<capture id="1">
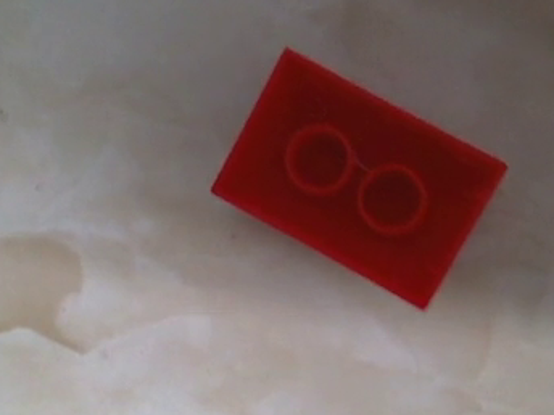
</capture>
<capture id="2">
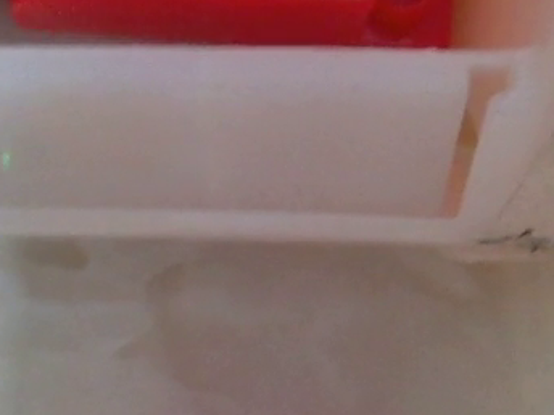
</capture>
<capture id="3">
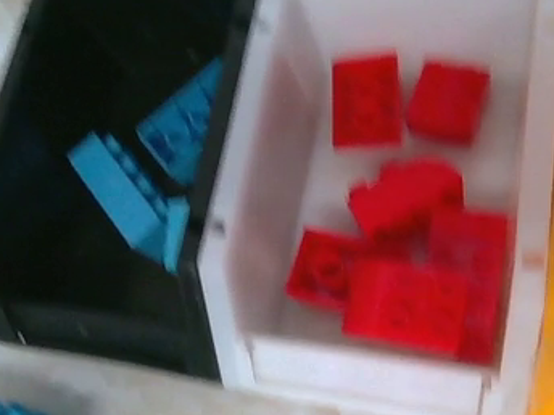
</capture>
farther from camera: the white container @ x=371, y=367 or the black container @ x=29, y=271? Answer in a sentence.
Of the white container @ x=371, y=367 and the black container @ x=29, y=271, the camera is farther from the black container.
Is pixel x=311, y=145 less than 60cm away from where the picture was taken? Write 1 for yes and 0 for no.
1
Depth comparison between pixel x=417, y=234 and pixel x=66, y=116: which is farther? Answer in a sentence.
In terms of distance to the camera, between pixel x=417, y=234 and pixel x=66, y=116 the larger belongs to pixel x=66, y=116.
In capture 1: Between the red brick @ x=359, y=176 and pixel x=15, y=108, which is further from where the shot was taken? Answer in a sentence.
Out of pixel x=15, y=108 and the red brick @ x=359, y=176, the one further from the camera is pixel x=15, y=108.
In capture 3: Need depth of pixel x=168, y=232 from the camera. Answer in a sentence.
Pixel x=168, y=232 sits 29.8cm from the camera.
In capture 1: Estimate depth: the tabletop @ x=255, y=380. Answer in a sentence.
The tabletop @ x=255, y=380 appears at a camera distance of 14.8cm.
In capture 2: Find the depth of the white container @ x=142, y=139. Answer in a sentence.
The distance between the lens and the white container @ x=142, y=139 is 7.6cm.
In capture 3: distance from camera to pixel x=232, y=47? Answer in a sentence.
The range from the camera to pixel x=232, y=47 is 26.8cm.
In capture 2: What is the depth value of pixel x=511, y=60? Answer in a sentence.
Relative to the camera, pixel x=511, y=60 sits at a depth of 6.6cm.
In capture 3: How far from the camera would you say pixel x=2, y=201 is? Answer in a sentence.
Pixel x=2, y=201 lies at roughly 29.4cm from the camera.
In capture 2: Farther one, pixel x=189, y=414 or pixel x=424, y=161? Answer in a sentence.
In terms of distance to the camera, between pixel x=189, y=414 and pixel x=424, y=161 the larger belongs to pixel x=189, y=414.
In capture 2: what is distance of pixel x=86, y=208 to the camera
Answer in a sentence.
Measured from the camera, pixel x=86, y=208 is 8.3cm away.
